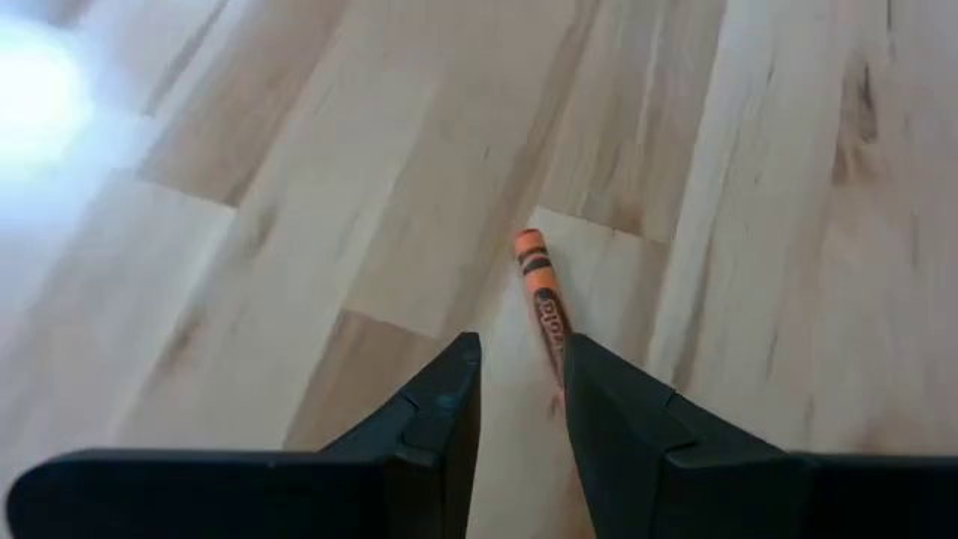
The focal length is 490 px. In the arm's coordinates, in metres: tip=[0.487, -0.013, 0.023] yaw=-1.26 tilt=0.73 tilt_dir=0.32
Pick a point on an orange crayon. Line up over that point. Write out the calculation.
Orange crayon: pixel (541, 279)
Where the gripper would land: (520, 378)
Offset right in the picture ≈ 0.006 m
Offset up in the picture ≈ 0.026 m
Picture right, in the arm's axes = (cos(yaw), sin(yaw)) = (cos(-1.26), sin(-1.26)) = (0.306, -0.952)
Picture up, in the arm's axes = (-sin(yaw), cos(yaw)) = (0.952, 0.306)
Move = offset right × picture right + offset up × picture up = 0.006 × (0.306, -0.952) + 0.026 × (0.952, 0.306) = (0.027, 0.002) m
New position = tip + move = (0.487, -0.013) + (0.027, 0.002) = (0.514, -0.011) m
Length of the move = √(0.027² + 0.002²) = 0.027 m
Already lined up (within 0.02 m)? 0.027 ≥ 0.02, so no
